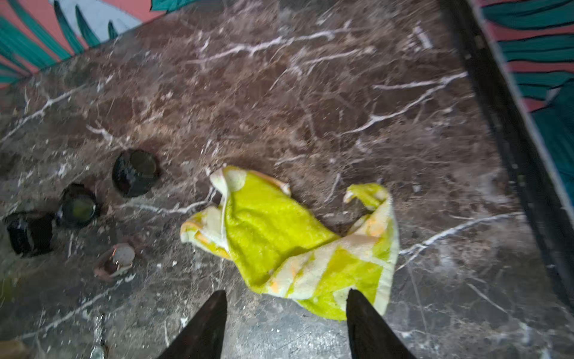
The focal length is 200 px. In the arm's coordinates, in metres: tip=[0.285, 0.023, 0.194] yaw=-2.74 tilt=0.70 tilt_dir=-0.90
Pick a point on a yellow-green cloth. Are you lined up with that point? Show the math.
Yellow-green cloth: pixel (294, 261)
Where the gripper would land if lowered straight down: (313, 257)
Error right in the picture ≈ -0.025 m
Error up in the picture ≈ -0.006 m
Picture right, in the arm's axes = (cos(yaw), sin(yaw)) = (cos(-2.74), sin(-2.74)) = (-0.920, -0.391)
Picture up, in the arm's axes = (-sin(yaw), cos(yaw)) = (0.391, -0.920)
Move = error right × picture right + error up × picture up = -0.025 × (-0.920, -0.391) + (-0.006) × (0.391, -0.920) = (0.021, 0.015) m
Target = tip + move = (0.285, 0.023) + (0.021, 0.015) = (0.306, 0.038) m
Distance to move = √(0.021² + 0.015²) = 0.026 m
Lined up (within 0.02 m)? 0.026 ≥ 0.02, so no
